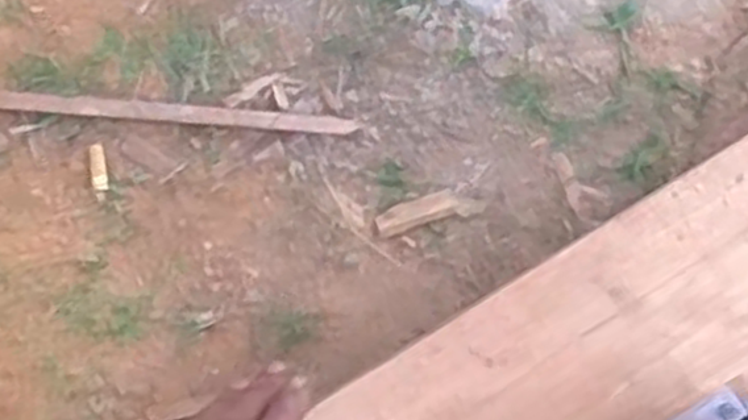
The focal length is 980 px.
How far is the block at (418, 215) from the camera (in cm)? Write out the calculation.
Endpoints: (375, 230), (460, 199)
Actual span ≈ 5.7 cm
Apparent span = √((460 - 375)² + (230 - 199)²) = 90 px
Depth = focal length × actual span / apparent span = 980 × 5.7 / 90 = 62.1 cm
